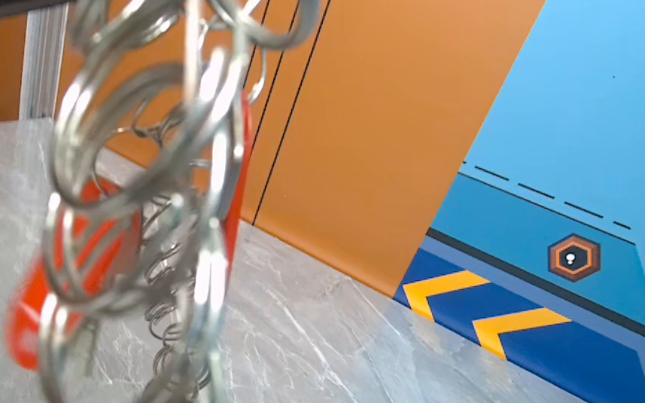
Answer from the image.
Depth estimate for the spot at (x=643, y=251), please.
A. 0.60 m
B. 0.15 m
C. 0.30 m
A. 0.60 m
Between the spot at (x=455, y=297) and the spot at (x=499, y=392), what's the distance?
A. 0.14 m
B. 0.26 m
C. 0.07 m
A. 0.14 m
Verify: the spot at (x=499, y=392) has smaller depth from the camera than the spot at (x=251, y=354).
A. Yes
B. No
B. No
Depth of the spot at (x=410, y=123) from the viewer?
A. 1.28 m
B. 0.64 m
B. 0.64 m
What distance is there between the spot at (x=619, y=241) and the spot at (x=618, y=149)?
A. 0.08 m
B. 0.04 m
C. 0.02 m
A. 0.08 m
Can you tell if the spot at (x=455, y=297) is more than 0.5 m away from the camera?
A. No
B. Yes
B. Yes
